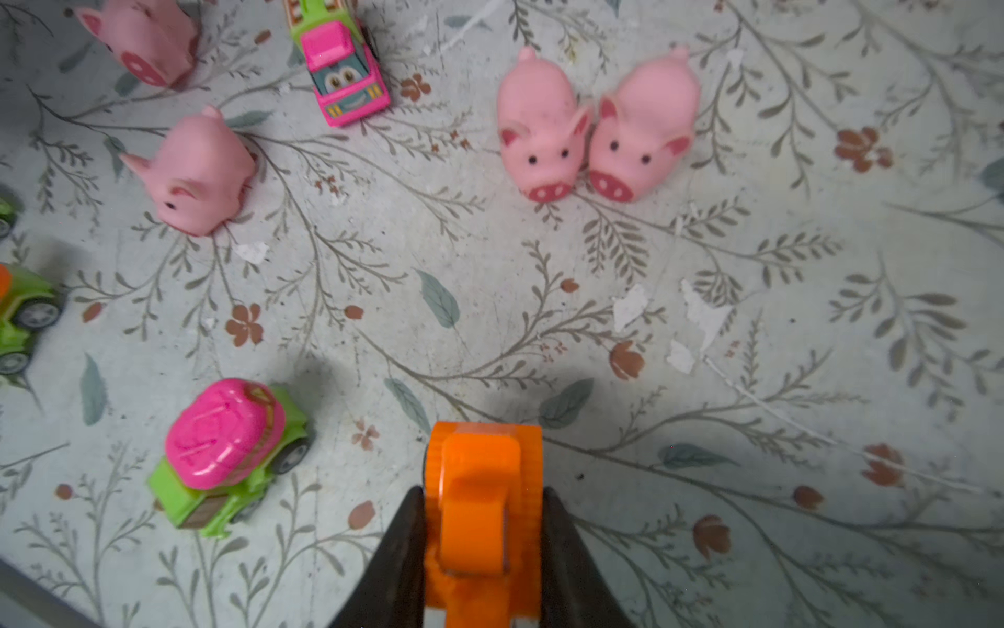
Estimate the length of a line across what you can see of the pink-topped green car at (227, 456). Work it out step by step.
Physical size ≈ 3.9 cm
Endpoints: (182, 412), (264, 492)
Size in the image = √((264 - 182)² + (492 - 412)²) = 115 px
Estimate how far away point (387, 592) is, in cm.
5.9
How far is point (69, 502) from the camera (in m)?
0.14
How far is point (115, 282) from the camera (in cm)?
16.2
